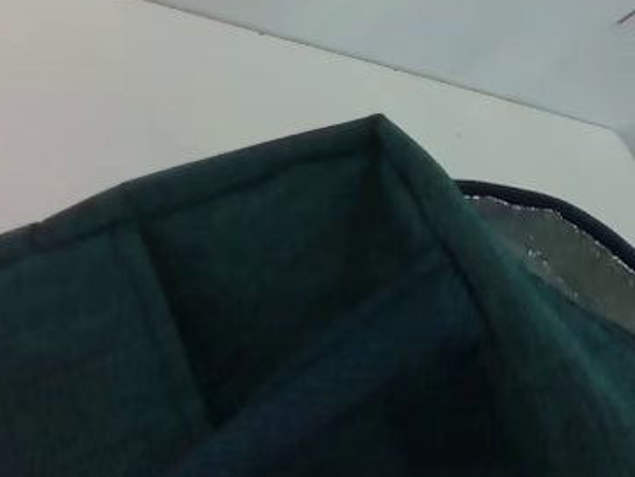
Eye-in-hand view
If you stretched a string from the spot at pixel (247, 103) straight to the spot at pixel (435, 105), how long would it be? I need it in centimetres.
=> 19.9 centimetres
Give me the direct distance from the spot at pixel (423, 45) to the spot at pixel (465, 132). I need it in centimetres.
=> 8.2 centimetres
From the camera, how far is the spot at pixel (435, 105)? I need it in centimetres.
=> 71.5 centimetres
